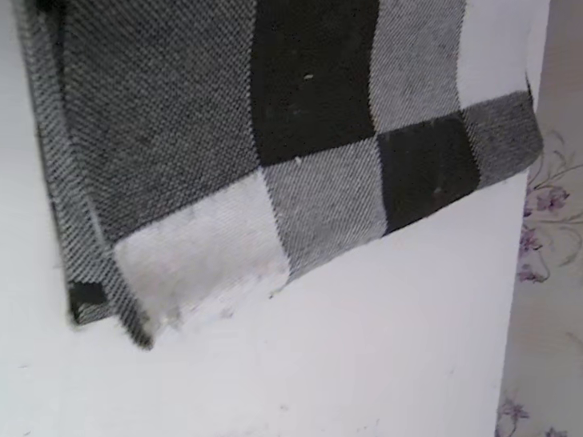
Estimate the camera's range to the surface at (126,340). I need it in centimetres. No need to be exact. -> About 22 centimetres
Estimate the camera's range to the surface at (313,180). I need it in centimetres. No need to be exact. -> About 25 centimetres
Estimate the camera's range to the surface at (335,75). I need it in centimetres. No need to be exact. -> About 26 centimetres
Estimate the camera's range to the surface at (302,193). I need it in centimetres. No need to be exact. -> About 25 centimetres
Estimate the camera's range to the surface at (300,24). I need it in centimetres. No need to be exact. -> About 24 centimetres
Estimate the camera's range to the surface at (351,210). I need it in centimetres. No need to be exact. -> About 27 centimetres
